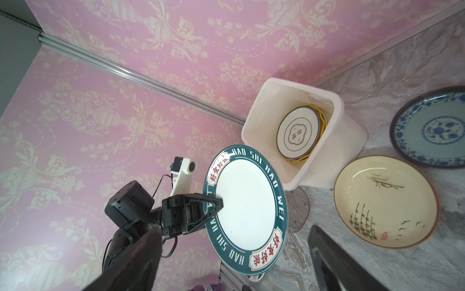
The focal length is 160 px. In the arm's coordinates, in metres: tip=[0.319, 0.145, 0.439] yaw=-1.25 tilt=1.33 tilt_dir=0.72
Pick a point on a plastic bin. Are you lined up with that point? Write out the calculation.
Plastic bin: pixel (352, 140)
Going straight down, the gripper lands at: (441, 256)
Gap right in the picture ≈ -0.020 m
Gap up in the picture ≈ 0.216 m
Picture right, in the arm's axes = (cos(yaw), sin(yaw)) = (cos(-1.25), sin(-1.25)) = (0.315, -0.949)
Picture up, in the arm's axes = (-sin(yaw), cos(yaw)) = (0.949, 0.315)
Move = gap right × picture right + gap up × picture up = -0.020 × (0.315, -0.949) + 0.216 × (0.949, 0.315) = (0.199, 0.087) m
New position = tip + move = (0.319, 0.145) + (0.199, 0.087) = (0.518, 0.232) m
Length of the move = √(0.199² + 0.087²) = 0.217 m
Lined up (within 0.02 m)? 0.217 ≥ 0.02, so no
